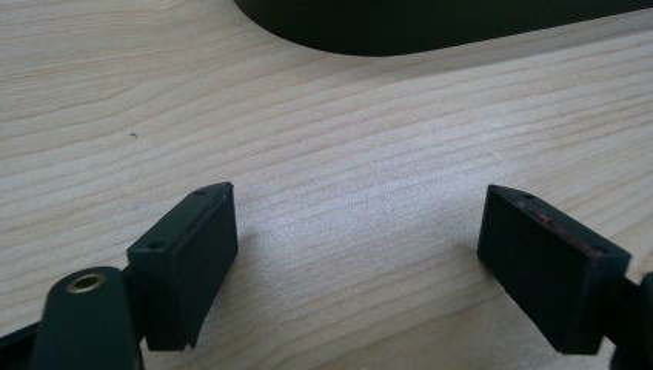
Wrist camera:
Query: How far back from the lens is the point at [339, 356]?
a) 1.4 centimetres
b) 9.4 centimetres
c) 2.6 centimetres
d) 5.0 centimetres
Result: b)
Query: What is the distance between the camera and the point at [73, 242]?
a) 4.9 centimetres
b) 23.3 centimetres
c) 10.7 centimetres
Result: c)
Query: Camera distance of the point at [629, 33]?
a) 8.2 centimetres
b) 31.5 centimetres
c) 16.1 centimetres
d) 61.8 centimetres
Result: c)
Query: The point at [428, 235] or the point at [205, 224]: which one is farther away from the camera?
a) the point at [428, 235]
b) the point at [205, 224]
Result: a)
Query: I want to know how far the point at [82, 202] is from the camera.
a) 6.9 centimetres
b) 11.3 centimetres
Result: b)
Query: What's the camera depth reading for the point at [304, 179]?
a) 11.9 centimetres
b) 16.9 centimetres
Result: a)
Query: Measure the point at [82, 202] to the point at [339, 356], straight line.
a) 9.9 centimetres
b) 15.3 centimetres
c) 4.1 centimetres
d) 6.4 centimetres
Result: a)
